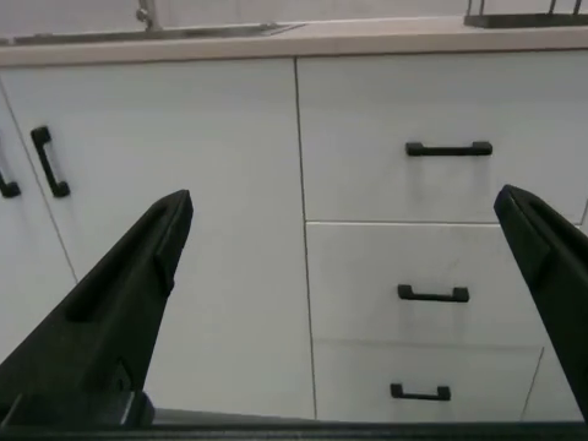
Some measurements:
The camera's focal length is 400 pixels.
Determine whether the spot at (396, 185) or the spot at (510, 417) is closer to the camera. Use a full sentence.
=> Depth-wise, of the spot at (396, 185) and the spot at (510, 417), the nearer is the spot at (396, 185).
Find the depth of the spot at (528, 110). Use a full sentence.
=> The spot at (528, 110) sits 18.0 inches from the camera.
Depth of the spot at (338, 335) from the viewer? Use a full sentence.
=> In camera coordinates, the spot at (338, 335) has a depth of 25.3 inches.
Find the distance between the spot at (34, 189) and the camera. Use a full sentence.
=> In camera coordinates, the spot at (34, 189) has a depth of 23.8 inches.
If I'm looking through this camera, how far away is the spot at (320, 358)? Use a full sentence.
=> The spot at (320, 358) lies at roughly 26.3 inches from the camera.
